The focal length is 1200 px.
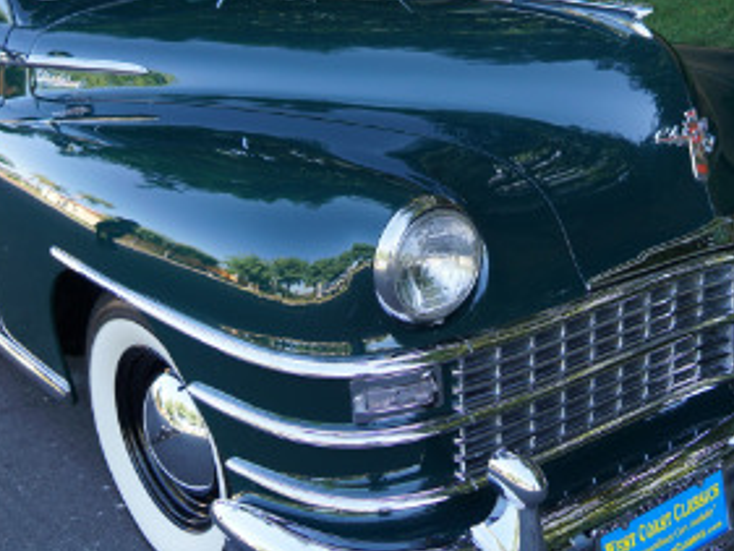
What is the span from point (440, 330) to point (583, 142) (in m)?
0.62

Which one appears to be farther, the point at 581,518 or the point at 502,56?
the point at 502,56

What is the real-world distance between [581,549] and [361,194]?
82 centimetres

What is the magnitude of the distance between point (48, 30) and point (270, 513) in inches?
69.0

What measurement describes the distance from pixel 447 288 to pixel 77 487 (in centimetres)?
177

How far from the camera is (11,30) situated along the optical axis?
3610 millimetres

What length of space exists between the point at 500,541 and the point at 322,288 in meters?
0.58

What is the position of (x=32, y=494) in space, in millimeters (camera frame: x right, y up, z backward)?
(-984, -646, -3606)

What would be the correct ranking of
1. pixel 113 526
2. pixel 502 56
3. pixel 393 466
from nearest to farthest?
1. pixel 393 466
2. pixel 502 56
3. pixel 113 526

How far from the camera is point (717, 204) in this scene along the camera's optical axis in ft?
9.08

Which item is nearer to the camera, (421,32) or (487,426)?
(487,426)

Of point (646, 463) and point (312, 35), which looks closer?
point (646, 463)

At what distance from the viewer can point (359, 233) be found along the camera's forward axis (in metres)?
2.28

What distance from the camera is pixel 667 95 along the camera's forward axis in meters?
2.77

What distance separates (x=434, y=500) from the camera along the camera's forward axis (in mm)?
2356

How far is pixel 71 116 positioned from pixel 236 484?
120 centimetres

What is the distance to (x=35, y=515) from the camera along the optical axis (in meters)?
3.49

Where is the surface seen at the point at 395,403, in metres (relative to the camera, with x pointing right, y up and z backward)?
(0.06, -0.24, -2.31)

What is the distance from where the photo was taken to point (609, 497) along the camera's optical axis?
7.94ft

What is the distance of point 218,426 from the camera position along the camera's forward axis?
8.39ft

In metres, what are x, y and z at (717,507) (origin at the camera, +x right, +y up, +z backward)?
(0.75, -0.50, -2.55)

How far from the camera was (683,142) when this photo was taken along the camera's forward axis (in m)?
2.73

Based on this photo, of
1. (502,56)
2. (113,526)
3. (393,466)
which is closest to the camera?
(393,466)
